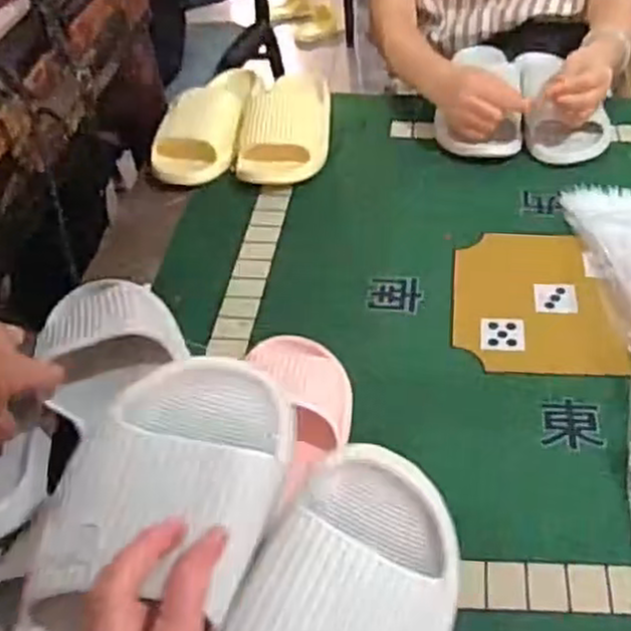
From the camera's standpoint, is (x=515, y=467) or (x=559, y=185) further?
(x=559, y=185)

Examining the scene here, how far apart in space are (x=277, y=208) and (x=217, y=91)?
206mm

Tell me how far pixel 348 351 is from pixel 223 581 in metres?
0.39

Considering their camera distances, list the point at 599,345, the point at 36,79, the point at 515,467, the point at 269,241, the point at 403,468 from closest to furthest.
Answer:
1. the point at 403,468
2. the point at 515,467
3. the point at 599,345
4. the point at 36,79
5. the point at 269,241

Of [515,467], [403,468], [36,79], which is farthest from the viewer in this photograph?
[36,79]

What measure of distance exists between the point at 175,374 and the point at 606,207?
23.73 inches

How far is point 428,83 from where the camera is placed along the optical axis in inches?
39.16

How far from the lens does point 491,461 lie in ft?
2.08

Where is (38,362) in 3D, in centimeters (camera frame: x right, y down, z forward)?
(-19.0, 3.5, 56.7)

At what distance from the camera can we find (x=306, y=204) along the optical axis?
95.1cm

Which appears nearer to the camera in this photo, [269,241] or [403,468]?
[403,468]

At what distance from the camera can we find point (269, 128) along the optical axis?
102.2 centimetres

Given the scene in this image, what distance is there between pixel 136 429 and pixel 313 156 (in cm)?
64.6

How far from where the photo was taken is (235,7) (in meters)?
1.50

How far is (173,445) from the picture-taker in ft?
1.34

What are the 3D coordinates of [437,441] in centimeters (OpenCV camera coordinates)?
(11.1, 11.3, 65.5)

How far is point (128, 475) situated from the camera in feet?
1.31

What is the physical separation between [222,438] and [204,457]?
1.6 cm

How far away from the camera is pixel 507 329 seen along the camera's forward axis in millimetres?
746

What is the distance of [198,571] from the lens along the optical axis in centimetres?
35.5

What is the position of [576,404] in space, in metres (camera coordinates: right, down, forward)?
(0.241, 0.082, 0.658)

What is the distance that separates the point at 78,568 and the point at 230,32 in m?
1.28

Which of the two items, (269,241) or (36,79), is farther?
(269,241)
